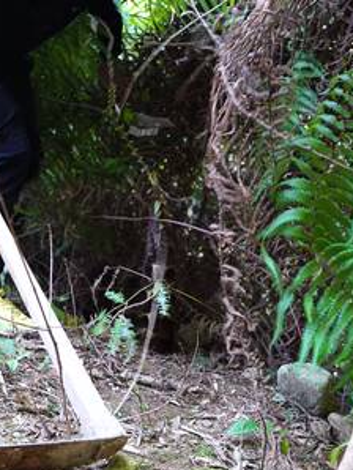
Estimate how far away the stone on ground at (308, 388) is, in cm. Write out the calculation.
Opposite edges: (276, 388), (333, 388)
True size ~ 17.6 cm
Size in the image = 333 - 276 = 57 px
Focal length ~ 750 px
Distance from the camera = focal length * true size / size in the image = 750 * 17.6 / 57 = 231.6 cm
